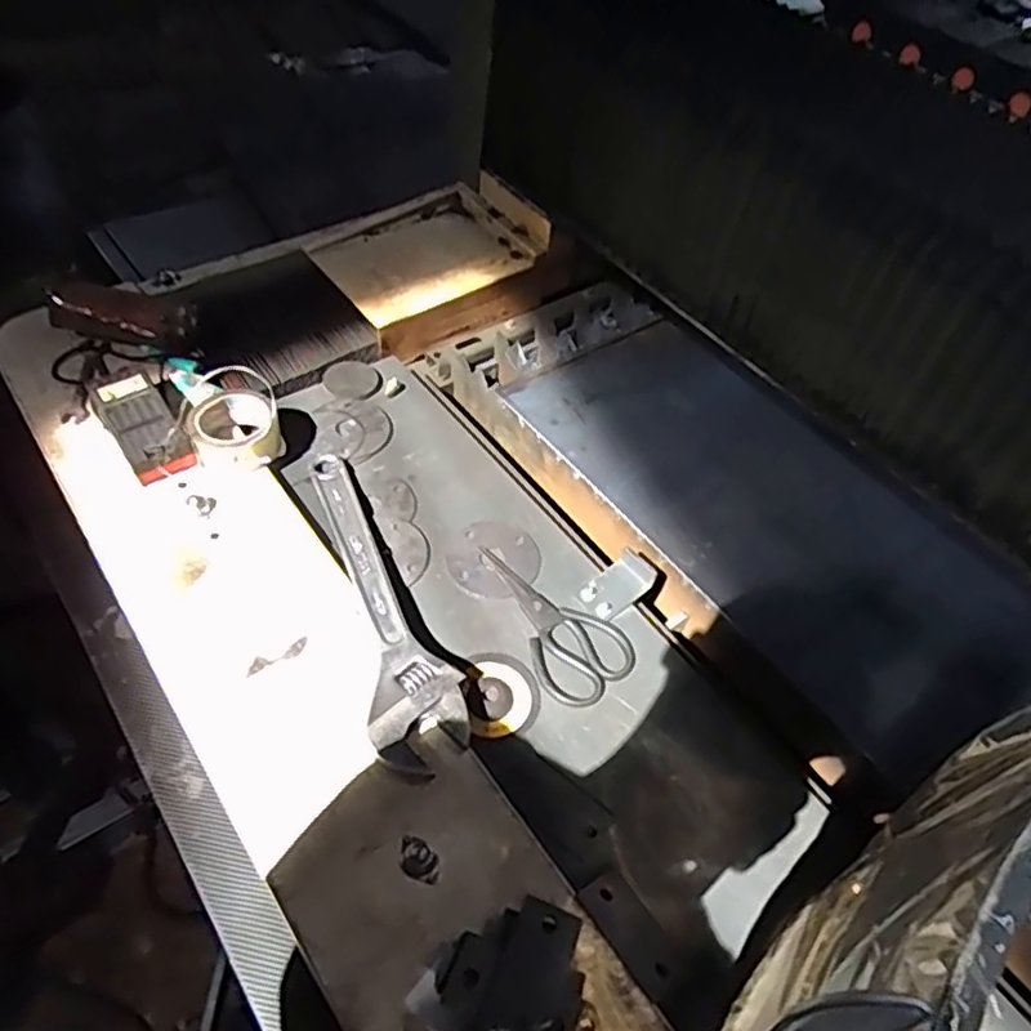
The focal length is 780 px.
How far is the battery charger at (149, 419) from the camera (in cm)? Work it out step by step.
Endpoints: (113, 375), (173, 475)
Actual span ≈ 14.0 cm
Apparent span = sqrt((173 - 113)^2 + (475 - 375)^2) = 117 px
Distance from the camera = focal length * actual span / apparent span = 780 * 14.0 / 117 = 93.3 cm
